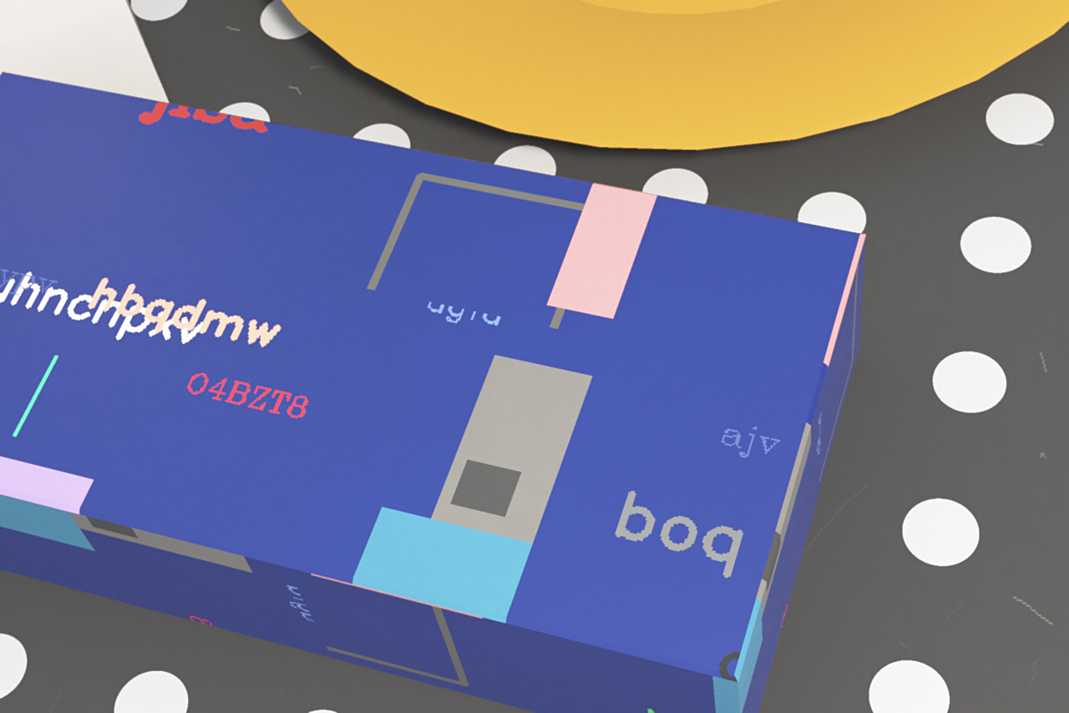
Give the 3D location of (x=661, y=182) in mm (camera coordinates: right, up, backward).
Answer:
(26, 36, -391)

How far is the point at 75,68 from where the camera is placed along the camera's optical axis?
392mm

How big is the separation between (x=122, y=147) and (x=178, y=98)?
60mm

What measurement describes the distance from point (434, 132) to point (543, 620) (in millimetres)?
142

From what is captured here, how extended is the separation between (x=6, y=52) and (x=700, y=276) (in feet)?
0.504

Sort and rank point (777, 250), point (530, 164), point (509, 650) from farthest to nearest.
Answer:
point (530, 164), point (777, 250), point (509, 650)

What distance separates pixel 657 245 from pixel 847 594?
0.071 m

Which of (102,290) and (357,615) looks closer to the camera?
(357,615)

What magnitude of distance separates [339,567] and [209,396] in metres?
0.043

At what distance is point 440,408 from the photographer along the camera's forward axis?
321 millimetres

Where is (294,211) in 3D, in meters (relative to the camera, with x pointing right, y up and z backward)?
(-0.045, 0.027, -0.348)

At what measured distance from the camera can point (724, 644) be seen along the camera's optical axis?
292mm

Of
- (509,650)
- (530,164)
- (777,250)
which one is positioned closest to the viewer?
(509,650)

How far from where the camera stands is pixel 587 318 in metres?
0.328

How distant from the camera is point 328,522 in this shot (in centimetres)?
31.2

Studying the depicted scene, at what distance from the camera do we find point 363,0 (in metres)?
0.410

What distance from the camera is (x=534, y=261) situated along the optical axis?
1.101 ft

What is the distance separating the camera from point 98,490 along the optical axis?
320 millimetres

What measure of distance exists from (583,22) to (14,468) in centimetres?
16.0

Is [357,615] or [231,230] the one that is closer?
[357,615]

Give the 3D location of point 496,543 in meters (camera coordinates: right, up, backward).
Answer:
(-0.006, -0.031, -0.306)

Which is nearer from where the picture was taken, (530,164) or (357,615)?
(357,615)

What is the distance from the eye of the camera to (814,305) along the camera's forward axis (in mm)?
324
